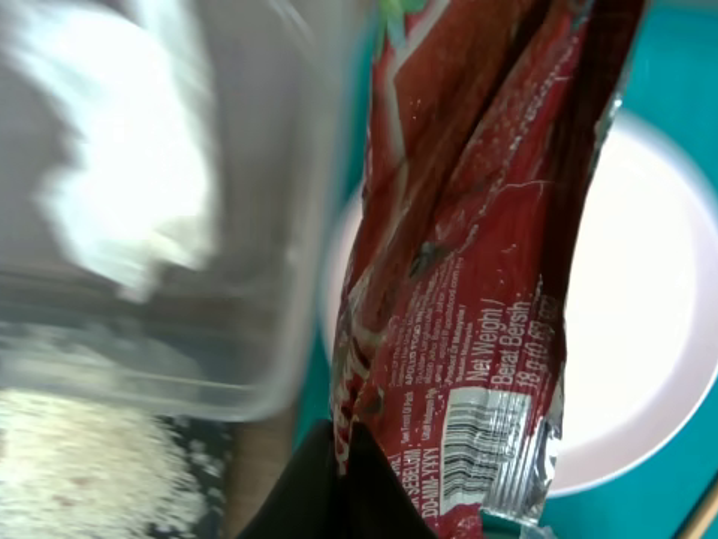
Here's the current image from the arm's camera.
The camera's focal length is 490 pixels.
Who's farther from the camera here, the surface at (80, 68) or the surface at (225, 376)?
The surface at (225, 376).
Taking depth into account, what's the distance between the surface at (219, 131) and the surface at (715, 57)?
0.235 m.
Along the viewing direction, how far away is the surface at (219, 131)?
0.238 m.
